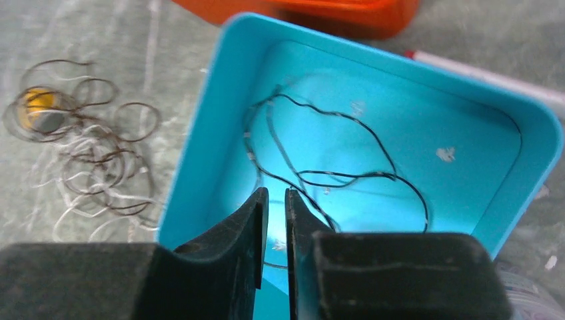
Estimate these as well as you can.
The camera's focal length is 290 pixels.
After a horizontal flip of this photo, the gripper would be on which side of the marker at <552, 97>: right or left? Answer: right
Would taping a card over the left half of the image leave the blue tray at <432, 111> mostly uncovered? Answer: yes
Suppose the marker at <552, 97> is slid to the left in the camera's view while the gripper stays still. Relative to the gripper, is the marker at <552, 97> moving toward it or away from it? Answer: toward it
